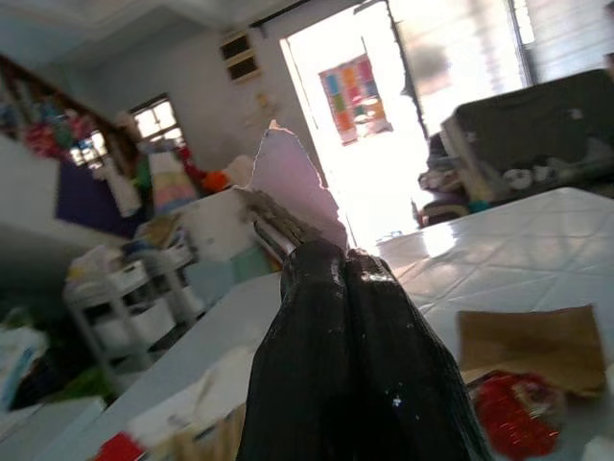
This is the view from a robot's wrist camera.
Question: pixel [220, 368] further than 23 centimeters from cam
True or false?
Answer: True

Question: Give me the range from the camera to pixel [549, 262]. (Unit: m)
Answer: About 0.468 meters

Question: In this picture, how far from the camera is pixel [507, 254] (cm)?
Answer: About 53.7 centimeters

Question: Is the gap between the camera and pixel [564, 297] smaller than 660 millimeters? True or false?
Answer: True

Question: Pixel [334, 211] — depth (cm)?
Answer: About 10.3 centimeters

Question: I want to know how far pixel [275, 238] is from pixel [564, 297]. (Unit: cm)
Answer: About 38.4 centimeters

